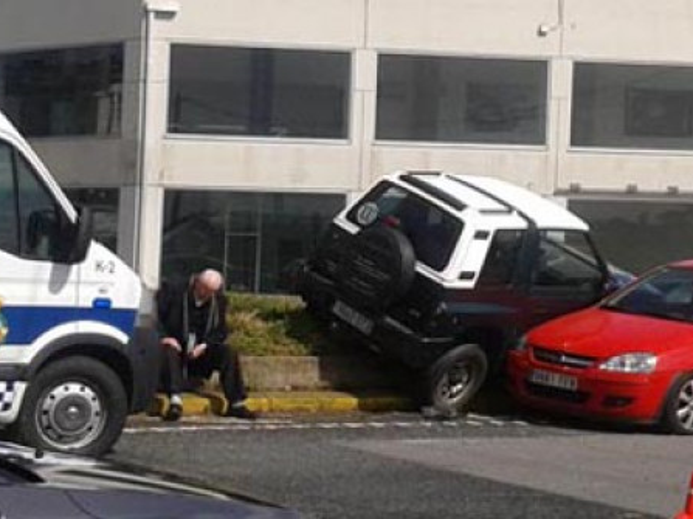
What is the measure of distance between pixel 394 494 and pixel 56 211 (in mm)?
2594

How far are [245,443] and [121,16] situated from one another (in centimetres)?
1952

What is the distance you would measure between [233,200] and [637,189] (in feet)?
26.0

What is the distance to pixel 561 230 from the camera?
48.2ft

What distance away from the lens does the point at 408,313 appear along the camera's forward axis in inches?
552

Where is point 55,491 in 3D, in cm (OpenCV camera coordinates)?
(-63, 50, 354)

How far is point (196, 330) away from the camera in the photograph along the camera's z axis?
1307cm

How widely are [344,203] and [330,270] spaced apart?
16.1m

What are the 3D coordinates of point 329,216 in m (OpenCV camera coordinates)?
(-0.32, -0.81, 30.80)

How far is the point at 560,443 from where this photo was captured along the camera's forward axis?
12.4 meters

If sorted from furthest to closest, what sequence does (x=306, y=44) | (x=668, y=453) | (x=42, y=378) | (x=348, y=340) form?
(x=306, y=44)
(x=348, y=340)
(x=668, y=453)
(x=42, y=378)

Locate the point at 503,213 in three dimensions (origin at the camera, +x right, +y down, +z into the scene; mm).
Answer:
(1374, -408, 14492)

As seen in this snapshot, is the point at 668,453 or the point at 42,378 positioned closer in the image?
the point at 42,378

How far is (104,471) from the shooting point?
3.97m

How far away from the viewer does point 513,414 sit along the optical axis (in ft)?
47.3

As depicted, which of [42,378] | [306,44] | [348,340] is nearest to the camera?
[42,378]

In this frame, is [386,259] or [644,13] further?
[644,13]

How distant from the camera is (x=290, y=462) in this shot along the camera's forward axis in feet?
35.3

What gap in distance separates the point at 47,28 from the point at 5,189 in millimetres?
22213

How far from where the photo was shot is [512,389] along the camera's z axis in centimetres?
1402

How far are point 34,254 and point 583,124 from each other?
23.4m

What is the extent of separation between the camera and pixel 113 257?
998cm

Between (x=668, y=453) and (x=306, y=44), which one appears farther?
(x=306, y=44)
